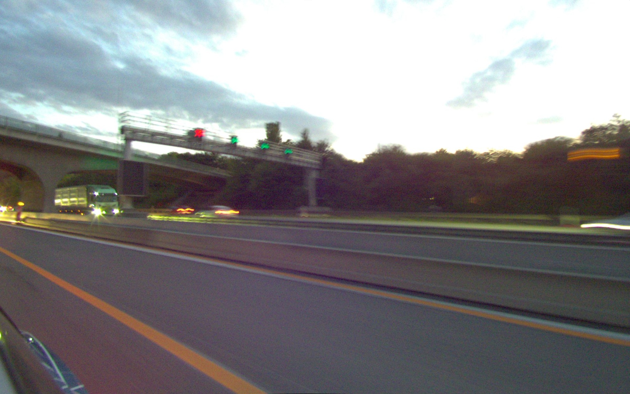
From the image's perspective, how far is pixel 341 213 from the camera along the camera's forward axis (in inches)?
1331

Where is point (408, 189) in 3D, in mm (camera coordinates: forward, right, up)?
(34505, 10347, 641)

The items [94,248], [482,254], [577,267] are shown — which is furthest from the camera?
[94,248]

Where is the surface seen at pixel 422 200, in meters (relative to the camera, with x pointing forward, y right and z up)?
(33.22, 11.45, -0.41)

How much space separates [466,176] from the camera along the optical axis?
3071 centimetres

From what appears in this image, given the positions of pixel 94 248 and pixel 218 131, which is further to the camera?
pixel 218 131

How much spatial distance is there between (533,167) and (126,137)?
106 ft

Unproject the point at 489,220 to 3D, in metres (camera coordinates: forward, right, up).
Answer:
(27.10, 14.85, -1.99)

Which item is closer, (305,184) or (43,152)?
(43,152)

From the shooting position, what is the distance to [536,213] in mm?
25111

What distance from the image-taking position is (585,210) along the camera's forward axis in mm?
23545

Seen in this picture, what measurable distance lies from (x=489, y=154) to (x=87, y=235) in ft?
109

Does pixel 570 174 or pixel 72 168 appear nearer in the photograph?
pixel 570 174

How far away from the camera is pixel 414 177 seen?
112ft

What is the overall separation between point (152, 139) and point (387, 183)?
23.7 meters

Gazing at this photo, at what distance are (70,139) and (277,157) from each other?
66.0 feet

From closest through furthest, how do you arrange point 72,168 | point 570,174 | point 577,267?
point 577,267 < point 570,174 < point 72,168

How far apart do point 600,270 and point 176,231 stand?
11.0 meters

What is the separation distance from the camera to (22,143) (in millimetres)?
28308

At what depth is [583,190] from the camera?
2457 centimetres

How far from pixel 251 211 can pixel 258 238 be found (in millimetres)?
41450

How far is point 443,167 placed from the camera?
33.0 m

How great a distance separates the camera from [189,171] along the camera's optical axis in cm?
5181
